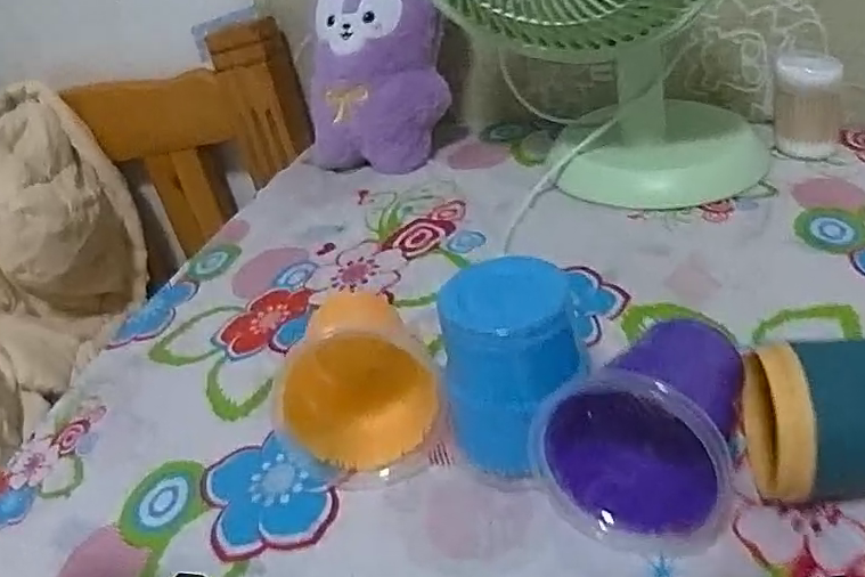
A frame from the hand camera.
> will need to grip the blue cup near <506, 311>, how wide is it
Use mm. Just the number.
56
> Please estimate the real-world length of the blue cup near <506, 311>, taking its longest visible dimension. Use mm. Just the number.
88
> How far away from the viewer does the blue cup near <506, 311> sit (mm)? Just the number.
265
